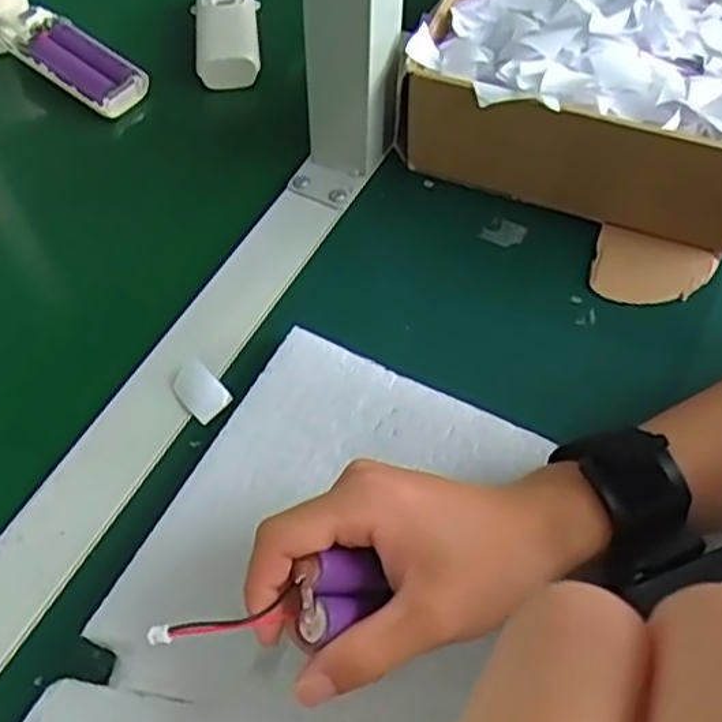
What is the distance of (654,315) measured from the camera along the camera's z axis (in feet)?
1.413

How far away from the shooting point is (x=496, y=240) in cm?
45.8

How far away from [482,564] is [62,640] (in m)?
0.184

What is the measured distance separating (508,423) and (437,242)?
5.14 inches

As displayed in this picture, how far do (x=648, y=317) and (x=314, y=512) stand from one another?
9.52 inches

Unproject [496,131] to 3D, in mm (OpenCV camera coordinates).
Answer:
(73, -124, 424)

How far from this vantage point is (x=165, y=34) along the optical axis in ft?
1.842

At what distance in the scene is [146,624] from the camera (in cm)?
33.0

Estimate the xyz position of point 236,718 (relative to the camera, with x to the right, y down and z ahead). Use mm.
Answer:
(-49, 142, 310)

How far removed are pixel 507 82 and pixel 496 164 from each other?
0.046 metres

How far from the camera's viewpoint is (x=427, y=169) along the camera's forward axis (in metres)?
0.478

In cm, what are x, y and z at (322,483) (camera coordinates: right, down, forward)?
(-1.8, 5.7, 36.6)

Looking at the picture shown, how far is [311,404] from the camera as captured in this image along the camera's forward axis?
0.384m

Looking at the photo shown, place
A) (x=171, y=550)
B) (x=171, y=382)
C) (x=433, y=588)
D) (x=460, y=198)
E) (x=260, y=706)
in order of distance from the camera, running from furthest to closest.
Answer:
(x=460, y=198) > (x=171, y=382) > (x=171, y=550) > (x=260, y=706) > (x=433, y=588)

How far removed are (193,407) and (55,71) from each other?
0.273 m

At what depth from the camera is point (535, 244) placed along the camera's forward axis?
0.453 metres

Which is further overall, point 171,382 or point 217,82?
point 217,82

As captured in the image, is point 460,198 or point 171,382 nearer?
point 171,382

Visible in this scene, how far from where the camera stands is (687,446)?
0.332 meters

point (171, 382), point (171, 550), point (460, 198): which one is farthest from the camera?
point (460, 198)

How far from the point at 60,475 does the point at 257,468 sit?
0.319ft

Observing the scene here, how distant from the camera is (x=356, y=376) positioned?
39.2 centimetres
